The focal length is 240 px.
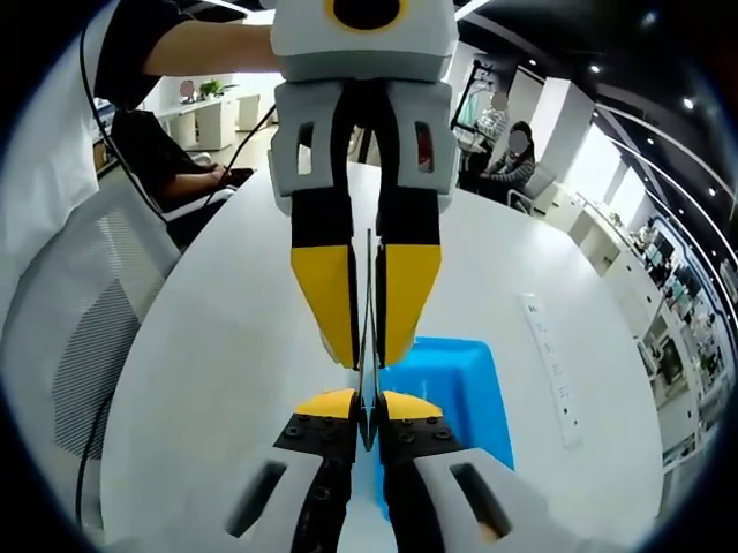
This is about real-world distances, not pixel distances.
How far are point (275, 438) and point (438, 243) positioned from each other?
21.0 cm

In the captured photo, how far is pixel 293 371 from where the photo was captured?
0.226 meters

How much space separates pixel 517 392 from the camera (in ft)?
0.835

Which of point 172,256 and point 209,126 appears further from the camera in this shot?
point 209,126

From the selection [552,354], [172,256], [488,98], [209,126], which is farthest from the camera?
[209,126]

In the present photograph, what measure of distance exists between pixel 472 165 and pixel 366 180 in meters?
1.952

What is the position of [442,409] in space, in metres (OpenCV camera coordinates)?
(0.077, 0.136, 0.226)

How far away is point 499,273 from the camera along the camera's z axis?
0.426 metres

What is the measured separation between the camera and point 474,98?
1.282 meters

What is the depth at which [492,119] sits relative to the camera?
5.381 ft

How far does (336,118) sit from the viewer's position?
0.283 feet

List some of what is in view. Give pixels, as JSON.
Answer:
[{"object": "tweezers", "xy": [369, 289]}]

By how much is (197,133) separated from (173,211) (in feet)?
10.560

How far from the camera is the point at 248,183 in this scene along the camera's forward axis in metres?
0.463

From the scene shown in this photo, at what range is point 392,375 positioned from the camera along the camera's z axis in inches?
9.56

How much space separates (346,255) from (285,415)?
7.36 inches

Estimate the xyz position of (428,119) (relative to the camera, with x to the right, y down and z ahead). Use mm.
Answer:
(25, -71, 86)

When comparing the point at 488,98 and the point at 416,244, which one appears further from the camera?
the point at 488,98
